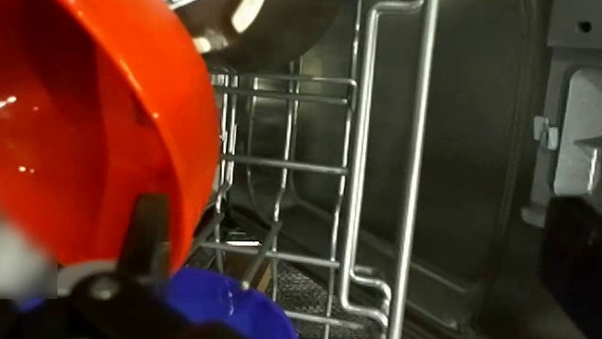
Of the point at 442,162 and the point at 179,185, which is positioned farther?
the point at 442,162

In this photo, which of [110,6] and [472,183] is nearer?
[110,6]

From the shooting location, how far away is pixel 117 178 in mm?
269

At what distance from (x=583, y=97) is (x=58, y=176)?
11.48 inches

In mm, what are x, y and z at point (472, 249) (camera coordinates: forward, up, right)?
(506, -57, 121)

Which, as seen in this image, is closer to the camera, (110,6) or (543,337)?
(110,6)

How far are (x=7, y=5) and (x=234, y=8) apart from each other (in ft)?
0.273

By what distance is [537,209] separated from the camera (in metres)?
0.431

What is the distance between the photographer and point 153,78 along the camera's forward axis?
188 millimetres

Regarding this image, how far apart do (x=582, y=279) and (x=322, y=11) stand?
0.583 feet

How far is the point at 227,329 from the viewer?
0.315 feet

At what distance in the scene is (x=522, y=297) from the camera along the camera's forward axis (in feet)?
1.502

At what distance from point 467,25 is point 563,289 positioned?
1.232ft

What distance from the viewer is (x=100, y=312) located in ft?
0.345

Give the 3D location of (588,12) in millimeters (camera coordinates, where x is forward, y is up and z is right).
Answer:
(386, 86, 156)

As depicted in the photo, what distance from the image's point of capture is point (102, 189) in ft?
0.895

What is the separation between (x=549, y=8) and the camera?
1.399ft

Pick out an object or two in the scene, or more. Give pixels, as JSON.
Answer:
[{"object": "red bowl", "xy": [36, 118]}, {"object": "blue bowl", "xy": [236, 317]}]
